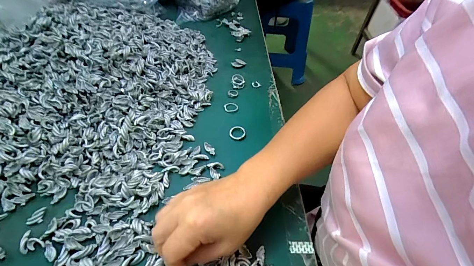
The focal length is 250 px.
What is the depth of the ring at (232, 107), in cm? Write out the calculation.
Opposite edges: (223, 107), (238, 107)
True size ≈ 2.5 cm
Apparent size = 238 - 223 = 15 px
Distance from the camera = focal length × true size / apparent size = 250 × 2.5 / 15 = 41.7 cm
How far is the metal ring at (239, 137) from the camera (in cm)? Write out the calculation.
Opposite edges: (228, 132), (246, 132)
True size ≈ 2.7 cm
Apparent size = 246 - 228 = 18 px
Distance from the camera = focal length × true size / apparent size = 250 × 2.7 / 18 = 37.5 cm
